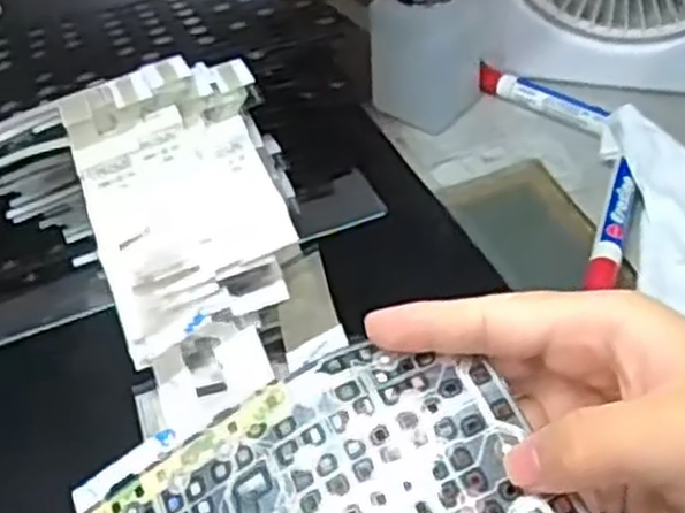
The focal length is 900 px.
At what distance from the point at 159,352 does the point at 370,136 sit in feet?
0.883

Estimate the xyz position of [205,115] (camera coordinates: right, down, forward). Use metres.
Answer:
(-0.063, -0.066, 0.421)

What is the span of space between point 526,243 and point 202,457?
249mm

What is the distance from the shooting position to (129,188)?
0.397 metres

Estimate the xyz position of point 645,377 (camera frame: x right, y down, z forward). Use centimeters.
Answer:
(9.0, 3.6, 26.5)

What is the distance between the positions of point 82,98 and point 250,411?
198 millimetres

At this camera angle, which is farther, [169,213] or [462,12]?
[462,12]

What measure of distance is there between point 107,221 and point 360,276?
0.153m

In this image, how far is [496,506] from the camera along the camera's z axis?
0.879 feet

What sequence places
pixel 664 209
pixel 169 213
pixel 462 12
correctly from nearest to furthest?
pixel 169 213 < pixel 664 209 < pixel 462 12

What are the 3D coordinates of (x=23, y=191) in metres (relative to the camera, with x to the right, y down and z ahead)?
(-0.156, -0.032, 0.451)

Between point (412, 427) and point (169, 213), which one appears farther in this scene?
point (169, 213)

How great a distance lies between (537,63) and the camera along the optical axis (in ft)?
1.898

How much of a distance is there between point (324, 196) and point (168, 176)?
0.455 ft

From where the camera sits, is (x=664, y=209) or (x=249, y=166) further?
(x=664, y=209)

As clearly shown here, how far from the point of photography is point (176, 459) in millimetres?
306

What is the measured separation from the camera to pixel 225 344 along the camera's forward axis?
0.326 m

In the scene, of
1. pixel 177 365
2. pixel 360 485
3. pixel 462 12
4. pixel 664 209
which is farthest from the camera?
pixel 462 12

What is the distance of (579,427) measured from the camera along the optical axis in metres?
0.251

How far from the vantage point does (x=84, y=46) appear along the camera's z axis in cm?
48.2

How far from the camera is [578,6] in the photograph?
0.559 metres

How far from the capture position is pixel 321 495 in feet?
0.915

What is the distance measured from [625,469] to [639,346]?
0.041 metres
